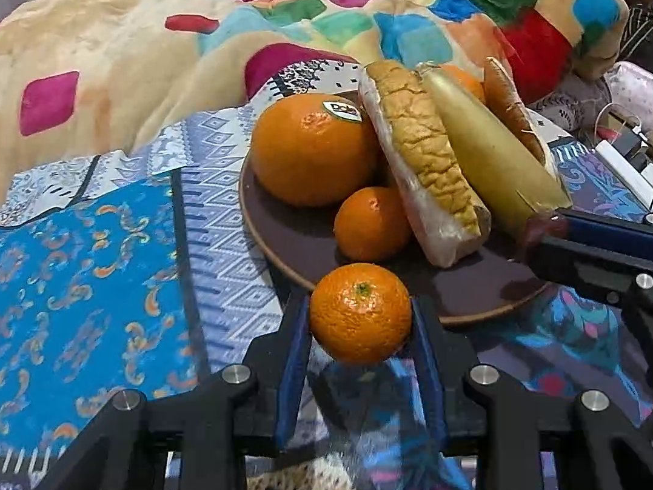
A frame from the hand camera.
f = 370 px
1. Distance from camera: which is greater, the plate or the small orange seen at [359, 304]?
the plate
2. Measured side to side, is the small orange seen at [359, 304] larger than 2 cm?
yes
